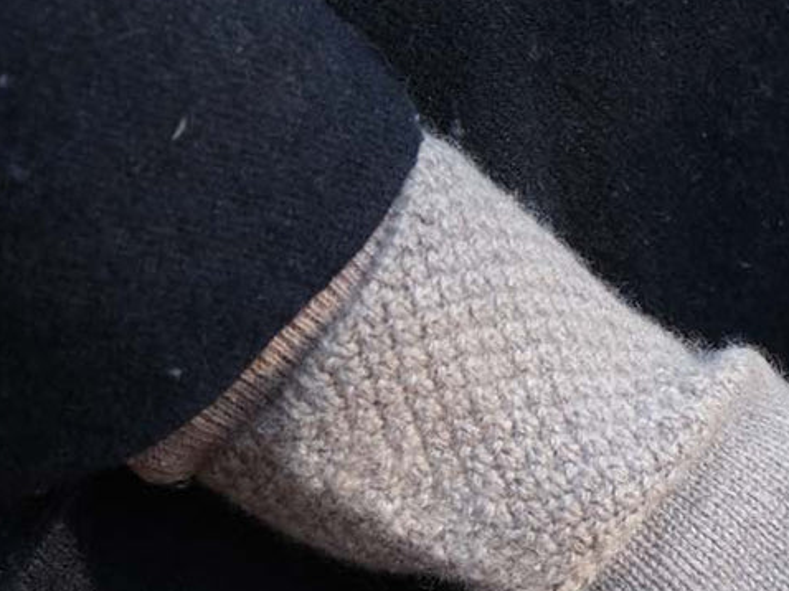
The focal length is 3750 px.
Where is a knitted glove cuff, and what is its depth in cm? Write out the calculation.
Pixel: (467, 408)
Edge pixels: (137, 464), (735, 397)
Span in the image = √((735 − 137)² + (464 − 397)²) = 602 px
True span ≈ 11.2 cm
Distance = focal length × true span / span in the image = 3750 × 11.2 / 602 = 69.8 cm
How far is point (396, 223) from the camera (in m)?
0.69
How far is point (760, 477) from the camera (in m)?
0.72
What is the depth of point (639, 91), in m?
0.77
